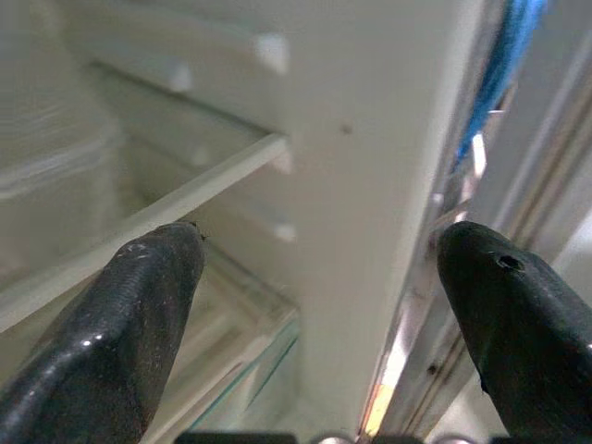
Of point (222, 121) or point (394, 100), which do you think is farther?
point (222, 121)

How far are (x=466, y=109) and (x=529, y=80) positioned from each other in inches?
0.86

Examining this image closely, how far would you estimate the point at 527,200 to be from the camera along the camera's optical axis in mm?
151

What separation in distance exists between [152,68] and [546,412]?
0.828 ft

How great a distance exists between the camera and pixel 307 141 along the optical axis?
19.6cm

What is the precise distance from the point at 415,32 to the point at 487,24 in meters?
0.023

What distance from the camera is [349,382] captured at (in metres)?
0.348

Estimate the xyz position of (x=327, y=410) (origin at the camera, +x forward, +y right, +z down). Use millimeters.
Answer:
(425, 33, 214)

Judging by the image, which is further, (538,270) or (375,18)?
(375,18)

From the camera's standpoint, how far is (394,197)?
0.184 metres

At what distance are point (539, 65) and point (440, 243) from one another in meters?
0.073

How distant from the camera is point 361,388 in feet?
1.116

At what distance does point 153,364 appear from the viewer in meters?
0.071

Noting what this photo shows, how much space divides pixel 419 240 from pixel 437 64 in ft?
0.295

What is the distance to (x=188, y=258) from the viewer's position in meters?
0.088

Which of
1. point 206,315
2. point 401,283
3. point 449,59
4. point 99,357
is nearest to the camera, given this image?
point 99,357

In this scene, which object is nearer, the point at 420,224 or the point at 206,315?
the point at 420,224

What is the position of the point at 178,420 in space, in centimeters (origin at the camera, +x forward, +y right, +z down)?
(26.6, -8.6, 14.1)

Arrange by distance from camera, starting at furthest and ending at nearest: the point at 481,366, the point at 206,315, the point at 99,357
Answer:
the point at 206,315, the point at 481,366, the point at 99,357

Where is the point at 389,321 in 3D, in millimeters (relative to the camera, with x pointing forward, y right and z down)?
(251, 61, 67)

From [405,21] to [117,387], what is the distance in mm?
137

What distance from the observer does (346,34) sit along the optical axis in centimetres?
14.8

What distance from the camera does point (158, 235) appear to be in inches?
3.28
